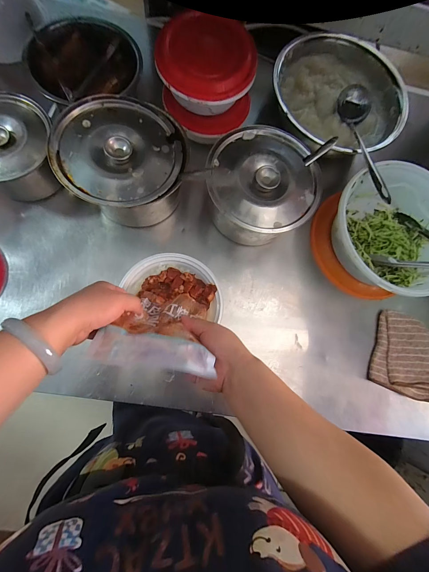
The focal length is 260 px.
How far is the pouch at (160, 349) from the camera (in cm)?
32.2
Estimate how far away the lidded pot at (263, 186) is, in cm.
47.8
